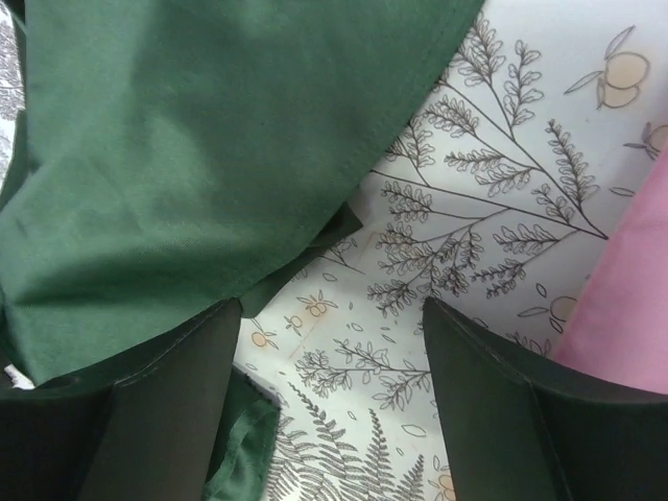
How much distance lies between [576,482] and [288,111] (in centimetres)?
12.2

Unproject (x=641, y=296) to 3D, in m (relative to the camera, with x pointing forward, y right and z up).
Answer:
(0.098, 0.074, -0.010)

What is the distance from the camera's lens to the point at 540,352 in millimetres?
138

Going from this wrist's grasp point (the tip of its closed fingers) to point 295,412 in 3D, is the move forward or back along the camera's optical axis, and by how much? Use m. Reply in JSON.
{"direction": "forward", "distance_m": 0.056}

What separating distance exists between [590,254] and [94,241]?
171mm

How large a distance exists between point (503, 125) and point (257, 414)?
16.6 cm

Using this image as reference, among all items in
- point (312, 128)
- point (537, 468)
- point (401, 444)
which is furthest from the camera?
point (401, 444)

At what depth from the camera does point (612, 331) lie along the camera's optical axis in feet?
0.338

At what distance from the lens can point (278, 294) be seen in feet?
0.615

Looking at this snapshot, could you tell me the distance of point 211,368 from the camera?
11.6 centimetres

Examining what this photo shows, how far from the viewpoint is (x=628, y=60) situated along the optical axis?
104 mm

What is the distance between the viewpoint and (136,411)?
0.074m

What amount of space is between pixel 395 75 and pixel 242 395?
163 millimetres

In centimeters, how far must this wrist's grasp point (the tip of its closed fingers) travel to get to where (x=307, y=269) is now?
3.1

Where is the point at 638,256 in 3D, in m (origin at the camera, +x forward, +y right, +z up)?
(0.097, 0.073, 0.000)

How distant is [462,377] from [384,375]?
7.0 cm

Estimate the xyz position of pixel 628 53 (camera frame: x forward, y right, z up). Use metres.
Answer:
(0.104, 0.075, 0.052)

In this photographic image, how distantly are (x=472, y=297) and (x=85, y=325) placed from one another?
0.153m

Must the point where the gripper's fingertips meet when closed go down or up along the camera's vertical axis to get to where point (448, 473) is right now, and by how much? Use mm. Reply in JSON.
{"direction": "down", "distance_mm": 73}

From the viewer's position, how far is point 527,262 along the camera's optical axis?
0.430 feet

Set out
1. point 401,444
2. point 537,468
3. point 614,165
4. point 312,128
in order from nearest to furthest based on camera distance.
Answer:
point 537,468
point 614,165
point 312,128
point 401,444

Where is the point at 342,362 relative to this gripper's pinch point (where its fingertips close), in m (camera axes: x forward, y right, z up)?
(0.032, 0.005, -0.028)

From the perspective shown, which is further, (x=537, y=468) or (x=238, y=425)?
(x=238, y=425)

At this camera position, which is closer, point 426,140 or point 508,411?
point 508,411

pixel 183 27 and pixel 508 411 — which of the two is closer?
pixel 508 411

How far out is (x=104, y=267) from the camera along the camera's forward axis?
158 millimetres

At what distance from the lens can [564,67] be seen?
0.111 m
